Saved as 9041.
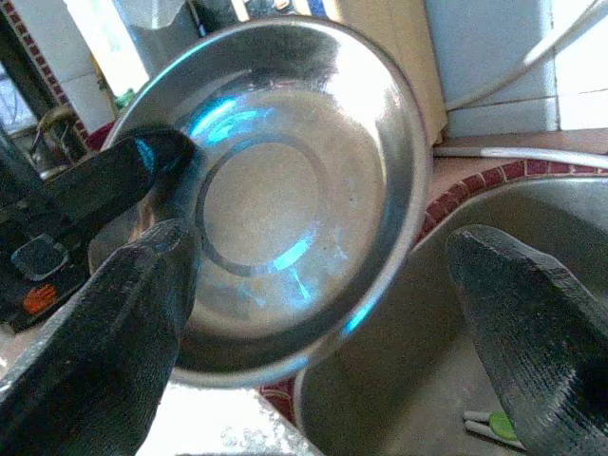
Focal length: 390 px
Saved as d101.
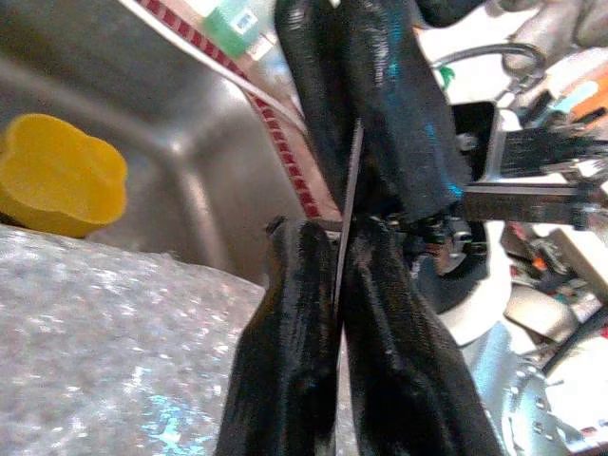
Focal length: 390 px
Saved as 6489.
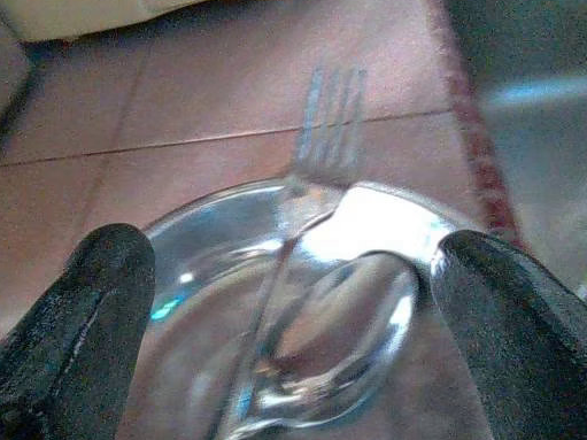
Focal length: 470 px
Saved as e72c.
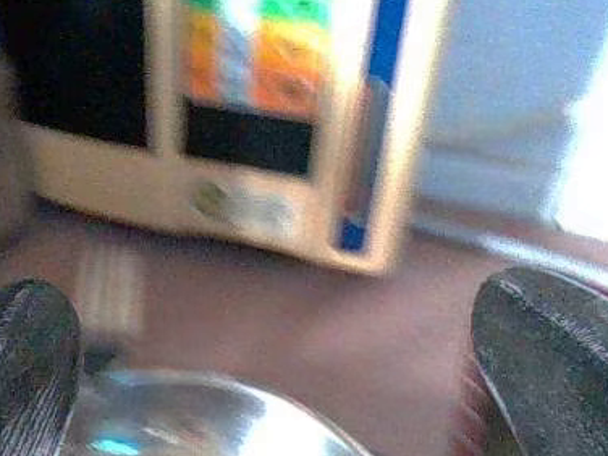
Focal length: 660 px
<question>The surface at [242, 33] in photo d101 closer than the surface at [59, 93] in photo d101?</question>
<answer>No</answer>
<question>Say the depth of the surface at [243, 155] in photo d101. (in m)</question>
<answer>0.521 m</answer>
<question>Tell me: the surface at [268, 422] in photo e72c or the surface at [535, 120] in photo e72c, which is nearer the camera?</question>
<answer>The surface at [268, 422] in photo e72c</answer>
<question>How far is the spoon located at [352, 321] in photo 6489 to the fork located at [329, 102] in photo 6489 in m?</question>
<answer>0.131 m</answer>
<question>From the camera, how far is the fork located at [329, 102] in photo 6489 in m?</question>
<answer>0.252 m</answer>
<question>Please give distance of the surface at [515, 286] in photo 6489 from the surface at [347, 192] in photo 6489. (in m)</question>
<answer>0.098 m</answer>
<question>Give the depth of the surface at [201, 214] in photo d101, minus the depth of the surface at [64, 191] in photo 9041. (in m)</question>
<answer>0.357 m</answer>
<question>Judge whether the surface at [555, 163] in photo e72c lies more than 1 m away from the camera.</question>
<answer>No</answer>
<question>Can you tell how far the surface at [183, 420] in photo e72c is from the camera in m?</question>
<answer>0.234 m</answer>
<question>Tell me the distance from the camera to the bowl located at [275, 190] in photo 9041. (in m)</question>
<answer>0.183 m</answer>
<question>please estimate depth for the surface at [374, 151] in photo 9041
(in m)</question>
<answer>0.165 m</answer>
